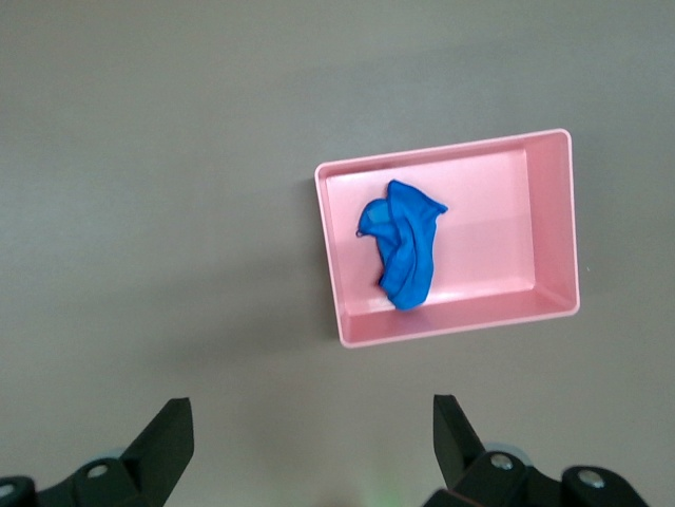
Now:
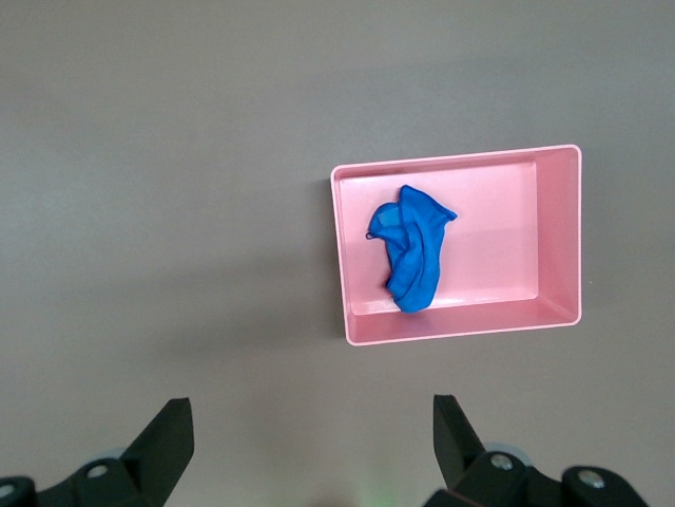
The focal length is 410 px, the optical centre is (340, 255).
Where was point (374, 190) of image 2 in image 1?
[362, 187]
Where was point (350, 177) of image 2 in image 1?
[336, 175]
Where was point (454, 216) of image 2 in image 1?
[444, 208]
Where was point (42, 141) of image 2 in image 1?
[20, 153]
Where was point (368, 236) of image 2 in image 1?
[358, 233]
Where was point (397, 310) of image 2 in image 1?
[391, 307]
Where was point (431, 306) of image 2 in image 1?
[427, 302]
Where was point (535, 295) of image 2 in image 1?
[532, 285]
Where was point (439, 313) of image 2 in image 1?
[434, 308]
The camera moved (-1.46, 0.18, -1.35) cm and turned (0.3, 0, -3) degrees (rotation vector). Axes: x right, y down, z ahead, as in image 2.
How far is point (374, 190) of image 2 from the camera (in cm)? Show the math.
Match in image 1: (362, 187)
Lens distortion: small
Without the rotation = (362, 187) rotated by (-0.3, 0, 3) degrees = (365, 190)
Parallax in x = 365 - 374 = -9 px, too small to triangulate
Depth by eye ~ 61.8 cm
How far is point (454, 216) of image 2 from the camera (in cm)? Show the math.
Match in image 1: (444, 208)
Lens distortion: small
Without the rotation = (444, 208) rotated by (-0.3, 0, 3) degrees = (446, 216)
Parallax in x = 446 - 454 = -8 px, too small to triangulate
Depth by eye ~ 60.6 cm
